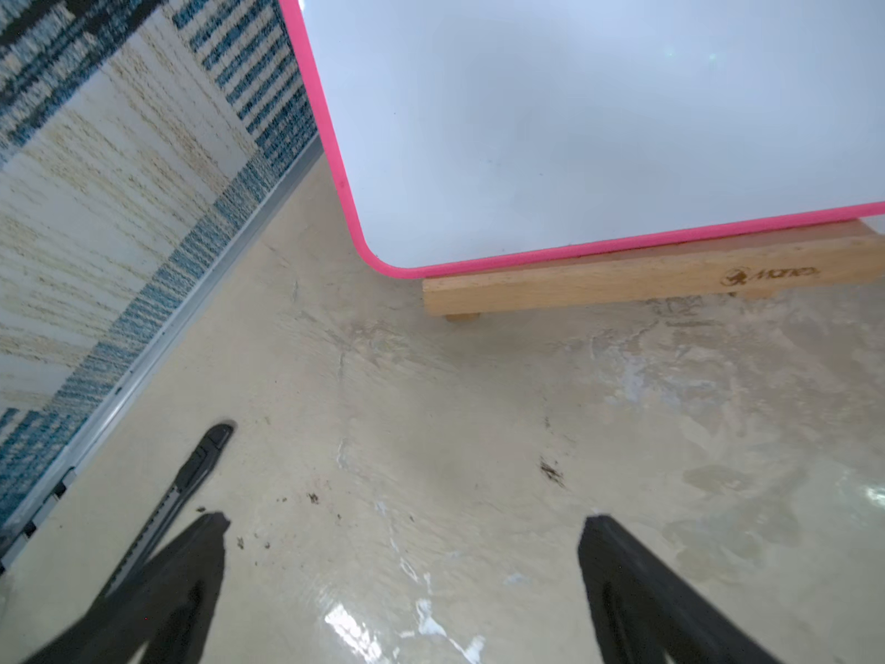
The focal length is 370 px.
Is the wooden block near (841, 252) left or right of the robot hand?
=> Right.
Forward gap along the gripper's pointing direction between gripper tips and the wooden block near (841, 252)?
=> Around 8.3 cm.
